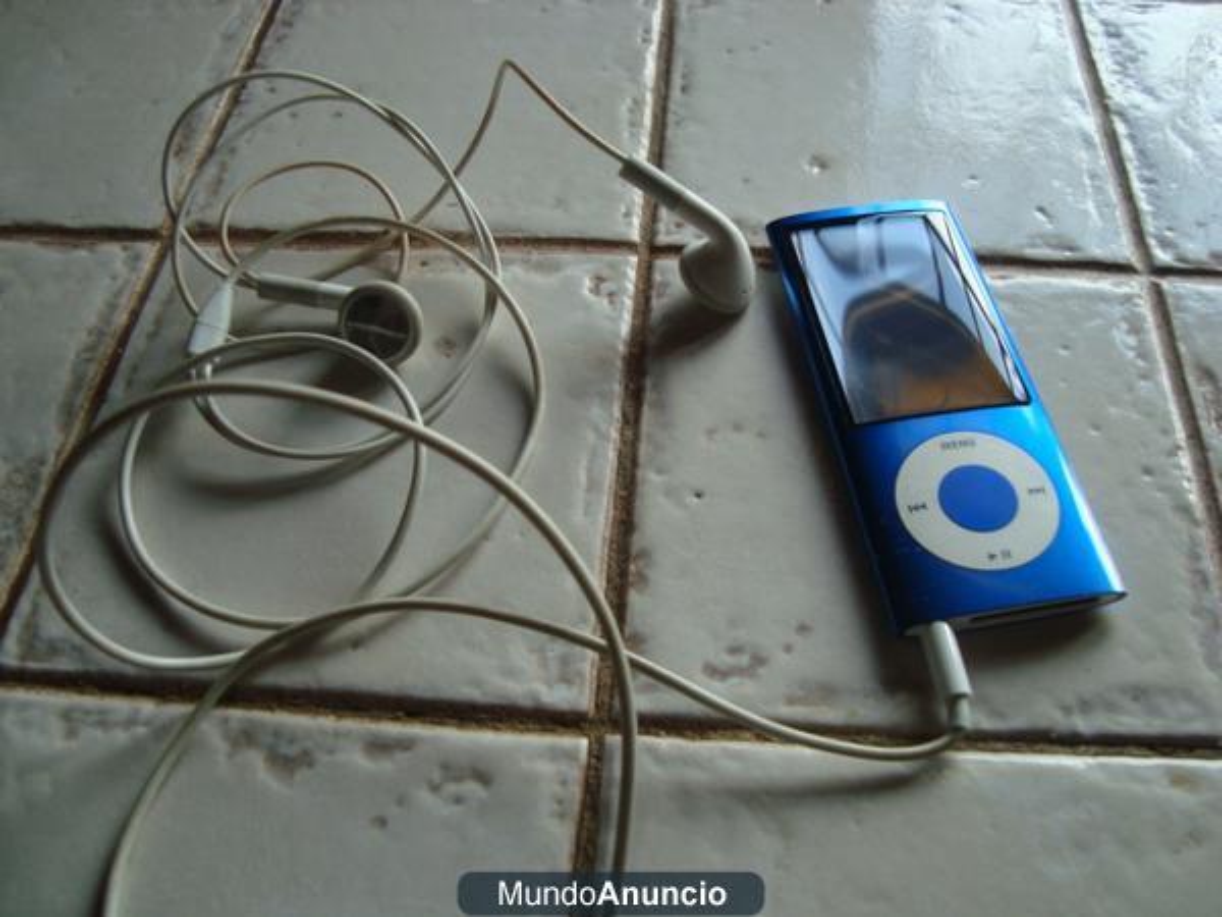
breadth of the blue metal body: 3.9 centimeters.
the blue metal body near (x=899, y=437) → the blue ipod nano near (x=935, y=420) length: 0.8 centimeters.
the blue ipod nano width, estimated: 4.0 centimeters.
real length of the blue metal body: 8.5 centimeters.
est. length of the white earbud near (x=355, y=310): 4.5 centimeters.
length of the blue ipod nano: 8.7 centimeters.
